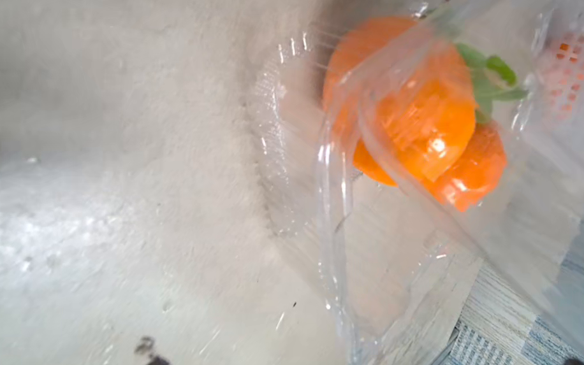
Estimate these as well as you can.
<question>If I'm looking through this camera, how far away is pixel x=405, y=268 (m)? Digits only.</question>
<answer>0.367</answer>
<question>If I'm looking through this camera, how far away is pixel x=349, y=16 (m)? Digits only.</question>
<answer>0.166</answer>
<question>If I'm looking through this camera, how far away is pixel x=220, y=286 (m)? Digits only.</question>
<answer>0.188</answer>
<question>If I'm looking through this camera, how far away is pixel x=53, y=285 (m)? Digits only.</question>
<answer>0.135</answer>
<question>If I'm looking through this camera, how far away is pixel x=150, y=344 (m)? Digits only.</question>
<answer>0.176</answer>
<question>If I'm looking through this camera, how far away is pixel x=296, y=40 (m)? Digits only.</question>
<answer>0.152</answer>
